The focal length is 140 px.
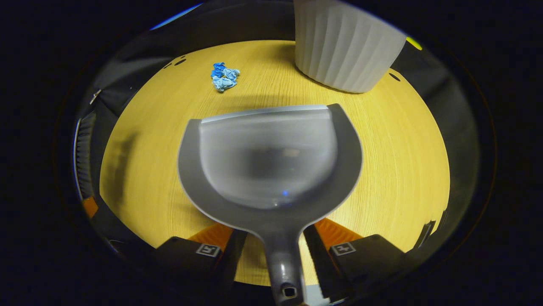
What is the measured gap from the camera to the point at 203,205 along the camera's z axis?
0.114m

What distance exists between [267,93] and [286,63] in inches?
5.06

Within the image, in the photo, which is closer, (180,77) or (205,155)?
(205,155)

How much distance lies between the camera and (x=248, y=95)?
201 mm

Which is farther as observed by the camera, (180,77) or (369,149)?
(180,77)

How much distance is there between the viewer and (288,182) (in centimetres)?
15.0

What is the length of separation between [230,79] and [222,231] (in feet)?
0.864

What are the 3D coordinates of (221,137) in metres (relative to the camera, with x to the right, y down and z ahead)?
(-0.067, -0.028, 0.170)

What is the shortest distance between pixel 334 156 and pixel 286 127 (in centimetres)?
7.3

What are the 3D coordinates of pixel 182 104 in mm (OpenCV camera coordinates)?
(-178, -117, 206)

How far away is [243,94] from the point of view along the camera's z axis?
201 millimetres

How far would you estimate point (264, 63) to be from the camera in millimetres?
235

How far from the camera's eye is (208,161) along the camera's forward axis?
162mm

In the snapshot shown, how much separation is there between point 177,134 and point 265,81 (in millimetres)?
185

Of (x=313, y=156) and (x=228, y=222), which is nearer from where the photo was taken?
(x=228, y=222)

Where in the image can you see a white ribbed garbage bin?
(345, 46)

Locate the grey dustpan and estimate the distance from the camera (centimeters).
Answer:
(267,157), 16.1 centimeters

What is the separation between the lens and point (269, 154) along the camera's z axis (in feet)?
0.531

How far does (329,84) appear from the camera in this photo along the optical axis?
19.2 centimetres
